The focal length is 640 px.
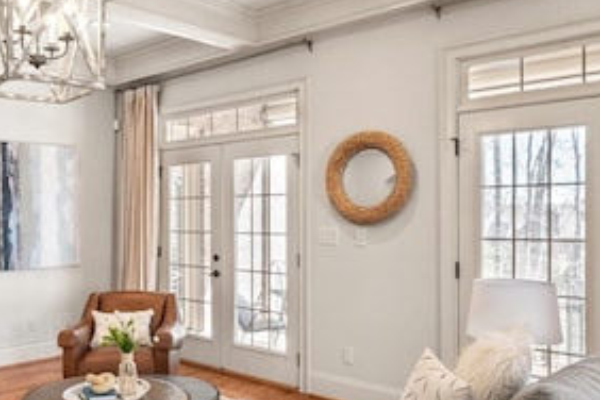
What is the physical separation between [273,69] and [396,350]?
2260 mm

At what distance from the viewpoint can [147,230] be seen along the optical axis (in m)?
5.76

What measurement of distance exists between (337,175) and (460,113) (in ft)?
2.88

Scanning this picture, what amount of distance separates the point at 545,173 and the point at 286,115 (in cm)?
188

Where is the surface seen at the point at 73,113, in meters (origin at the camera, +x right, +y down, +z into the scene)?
(-2.11, -0.81, 5.75)

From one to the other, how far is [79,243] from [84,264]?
223 millimetres

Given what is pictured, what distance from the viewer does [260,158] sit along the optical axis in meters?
5.24

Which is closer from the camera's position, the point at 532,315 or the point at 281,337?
the point at 532,315

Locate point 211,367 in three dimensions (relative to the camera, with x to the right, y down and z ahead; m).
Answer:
(-0.77, 1.45, 5.50)

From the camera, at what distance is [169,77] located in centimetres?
577

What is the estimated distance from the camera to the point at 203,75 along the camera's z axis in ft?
18.3

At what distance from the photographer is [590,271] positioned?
383 centimetres

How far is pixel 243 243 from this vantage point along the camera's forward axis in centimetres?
533

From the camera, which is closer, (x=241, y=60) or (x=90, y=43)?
(x=90, y=43)

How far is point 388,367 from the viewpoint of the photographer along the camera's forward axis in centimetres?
448

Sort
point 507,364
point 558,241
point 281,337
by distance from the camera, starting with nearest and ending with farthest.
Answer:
point 507,364, point 558,241, point 281,337

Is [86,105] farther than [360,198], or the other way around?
[86,105]

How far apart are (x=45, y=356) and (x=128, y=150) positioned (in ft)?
6.80

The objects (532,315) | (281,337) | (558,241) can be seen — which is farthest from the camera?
(281,337)

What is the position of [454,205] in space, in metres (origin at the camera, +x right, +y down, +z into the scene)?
(0.89, 0.04, 4.27)

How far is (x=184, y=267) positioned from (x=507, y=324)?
3409 mm

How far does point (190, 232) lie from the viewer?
5693mm

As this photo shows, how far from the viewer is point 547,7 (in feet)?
13.1
